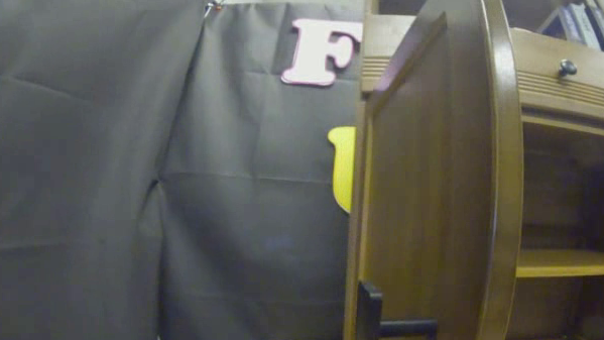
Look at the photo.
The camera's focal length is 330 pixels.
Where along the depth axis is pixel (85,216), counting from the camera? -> It's about 66.7 centimeters away.
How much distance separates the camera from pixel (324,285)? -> Approximately 97.0 centimeters.
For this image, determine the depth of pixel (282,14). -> I'd estimate 135.7 centimeters.
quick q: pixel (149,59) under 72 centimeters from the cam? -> No
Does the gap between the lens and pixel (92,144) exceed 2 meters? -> No
